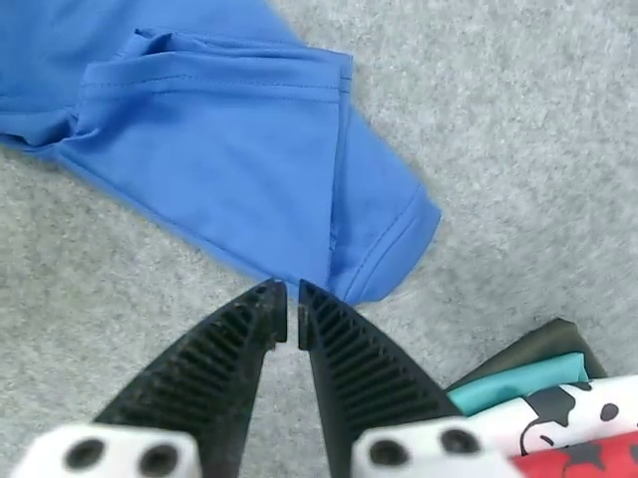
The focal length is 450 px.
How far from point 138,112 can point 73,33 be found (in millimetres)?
46

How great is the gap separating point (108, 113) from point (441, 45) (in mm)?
160

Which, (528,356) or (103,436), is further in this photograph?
(528,356)

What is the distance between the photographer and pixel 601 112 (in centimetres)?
23.9

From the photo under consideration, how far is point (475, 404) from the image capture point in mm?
244

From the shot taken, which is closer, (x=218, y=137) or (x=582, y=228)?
(x=218, y=137)

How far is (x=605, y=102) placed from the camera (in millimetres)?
238

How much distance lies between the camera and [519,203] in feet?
0.809

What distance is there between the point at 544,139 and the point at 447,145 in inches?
2.08

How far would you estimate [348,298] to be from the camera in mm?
225

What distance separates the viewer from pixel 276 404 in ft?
0.854

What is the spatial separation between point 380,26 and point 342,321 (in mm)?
163

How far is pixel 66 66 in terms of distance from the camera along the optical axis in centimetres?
20.8

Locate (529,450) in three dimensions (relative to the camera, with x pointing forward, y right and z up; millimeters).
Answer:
(227, 108, -109)

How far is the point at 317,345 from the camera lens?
0.356 ft

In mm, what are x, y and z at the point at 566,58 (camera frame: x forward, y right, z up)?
(231, 129, 89)

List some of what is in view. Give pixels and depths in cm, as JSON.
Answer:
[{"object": "sleeve", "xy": [389, 233], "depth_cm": 22.4}]

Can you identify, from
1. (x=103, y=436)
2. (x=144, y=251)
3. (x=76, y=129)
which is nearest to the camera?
(x=103, y=436)
